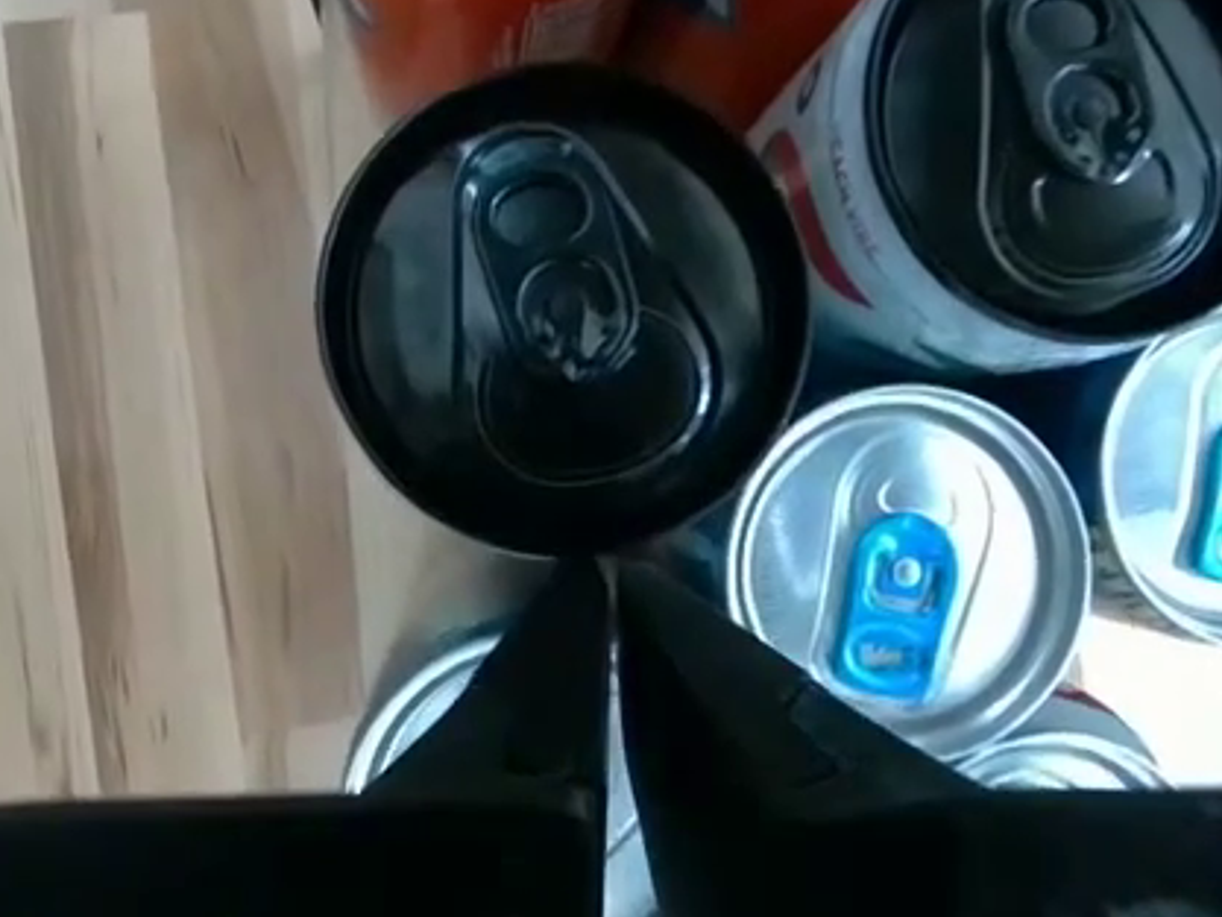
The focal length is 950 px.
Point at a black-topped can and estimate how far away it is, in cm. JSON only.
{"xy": [567, 317], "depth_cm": 10.7}
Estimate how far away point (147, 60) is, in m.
0.296
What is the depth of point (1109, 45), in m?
0.109
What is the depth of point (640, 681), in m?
0.086
